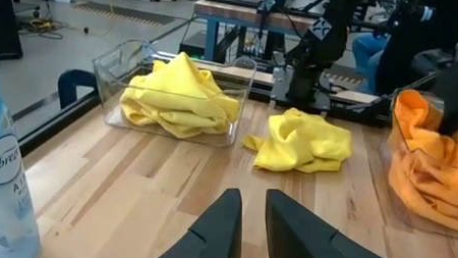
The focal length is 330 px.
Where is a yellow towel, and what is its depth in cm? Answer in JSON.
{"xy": [306, 146], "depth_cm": 51.7}
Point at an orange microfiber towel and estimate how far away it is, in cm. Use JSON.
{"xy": [449, 182], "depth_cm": 40.2}
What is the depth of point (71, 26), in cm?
398.1
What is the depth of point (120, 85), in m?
0.511
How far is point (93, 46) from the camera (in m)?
3.485
